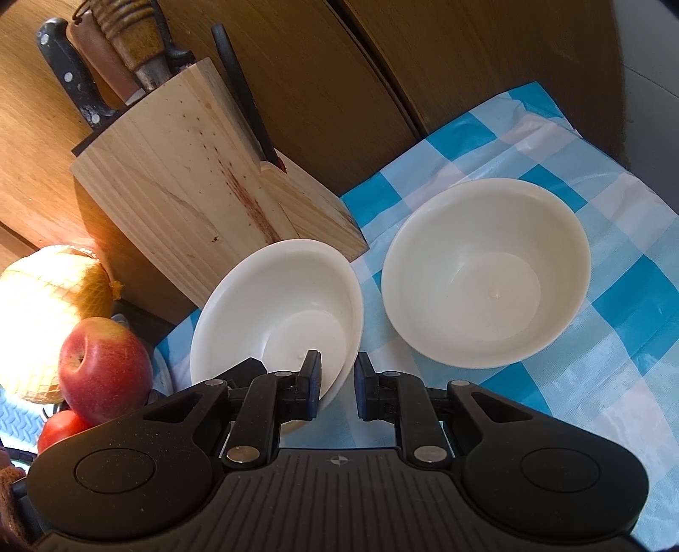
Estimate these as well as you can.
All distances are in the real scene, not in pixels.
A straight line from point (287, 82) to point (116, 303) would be 12 inches long.
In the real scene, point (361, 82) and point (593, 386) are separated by 11 inches, point to point.
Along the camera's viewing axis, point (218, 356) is 7 inches out.
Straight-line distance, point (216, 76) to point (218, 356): 7 inches.
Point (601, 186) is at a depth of 6 inches.
